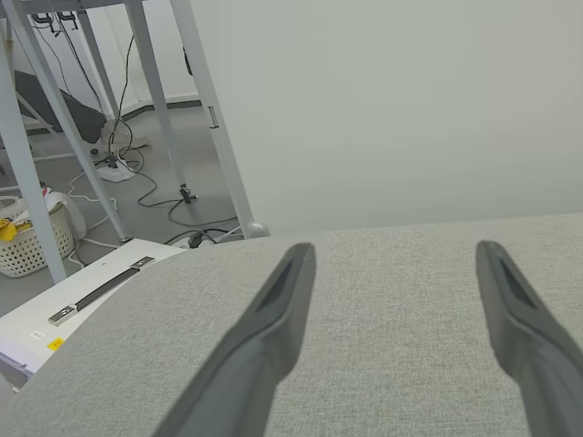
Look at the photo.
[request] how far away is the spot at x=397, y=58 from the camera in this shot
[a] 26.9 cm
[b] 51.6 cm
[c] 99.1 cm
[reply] [b]
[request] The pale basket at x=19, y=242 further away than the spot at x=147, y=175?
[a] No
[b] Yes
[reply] [a]
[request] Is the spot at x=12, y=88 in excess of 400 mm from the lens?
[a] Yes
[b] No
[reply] [a]
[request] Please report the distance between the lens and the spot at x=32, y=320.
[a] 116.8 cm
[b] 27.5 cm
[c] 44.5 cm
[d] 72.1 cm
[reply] [d]
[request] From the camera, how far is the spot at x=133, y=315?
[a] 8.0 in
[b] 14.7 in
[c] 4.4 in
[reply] [b]
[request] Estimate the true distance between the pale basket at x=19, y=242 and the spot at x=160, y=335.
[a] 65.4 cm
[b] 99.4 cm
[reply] [b]
